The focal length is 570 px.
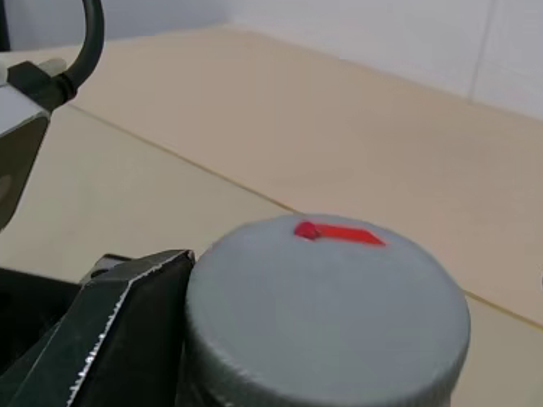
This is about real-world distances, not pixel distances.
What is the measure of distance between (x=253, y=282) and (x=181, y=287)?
1.3 centimetres

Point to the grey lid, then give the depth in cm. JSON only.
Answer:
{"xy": [327, 309], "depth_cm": 8.4}

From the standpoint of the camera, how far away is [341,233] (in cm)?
10.0

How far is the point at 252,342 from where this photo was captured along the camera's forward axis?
3.07 inches

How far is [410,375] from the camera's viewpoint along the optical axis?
3.05 inches

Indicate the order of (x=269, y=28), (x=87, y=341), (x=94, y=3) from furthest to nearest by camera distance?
(x=269, y=28) → (x=94, y=3) → (x=87, y=341)

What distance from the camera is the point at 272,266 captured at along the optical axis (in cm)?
9.2

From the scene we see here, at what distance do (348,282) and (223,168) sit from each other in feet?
1.196

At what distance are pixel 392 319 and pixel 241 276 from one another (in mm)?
24

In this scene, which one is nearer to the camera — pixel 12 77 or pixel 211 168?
pixel 12 77

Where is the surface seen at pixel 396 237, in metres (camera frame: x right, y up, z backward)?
(0.022, -0.006, -0.100)

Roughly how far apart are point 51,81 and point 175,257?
79 millimetres

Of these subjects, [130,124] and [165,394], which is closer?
[165,394]

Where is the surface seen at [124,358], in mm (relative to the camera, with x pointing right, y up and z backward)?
(-18, -19, -70)

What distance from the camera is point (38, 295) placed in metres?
0.151

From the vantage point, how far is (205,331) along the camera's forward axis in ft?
0.262

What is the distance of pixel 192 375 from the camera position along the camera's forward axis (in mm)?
83

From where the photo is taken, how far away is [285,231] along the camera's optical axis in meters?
0.100
